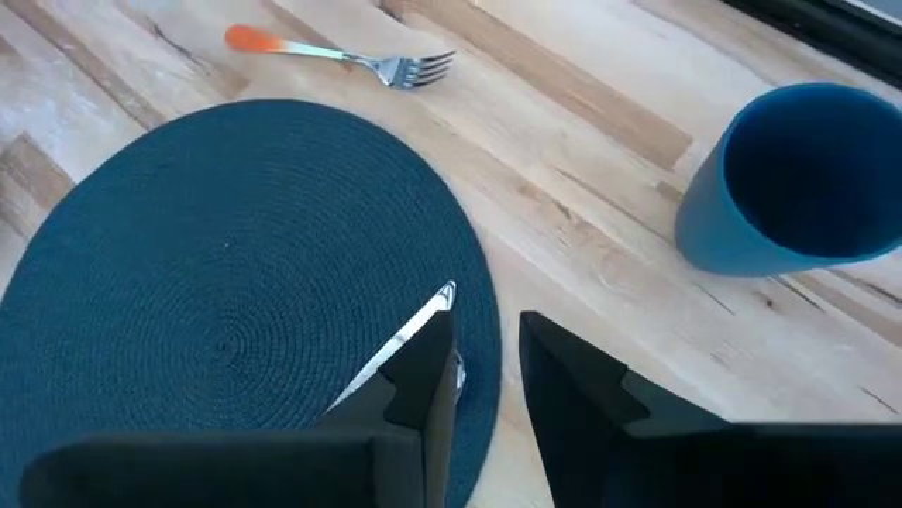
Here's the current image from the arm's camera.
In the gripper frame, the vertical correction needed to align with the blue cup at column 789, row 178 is 0.3 inches up.
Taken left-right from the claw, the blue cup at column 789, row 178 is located 7.0 inches right.
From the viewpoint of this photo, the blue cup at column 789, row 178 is 9.8 inches away.
